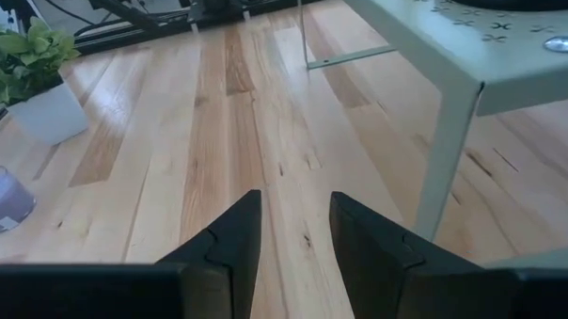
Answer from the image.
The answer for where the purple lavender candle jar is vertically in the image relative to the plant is down.
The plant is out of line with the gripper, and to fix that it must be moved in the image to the right.
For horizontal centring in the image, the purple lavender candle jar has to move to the right.
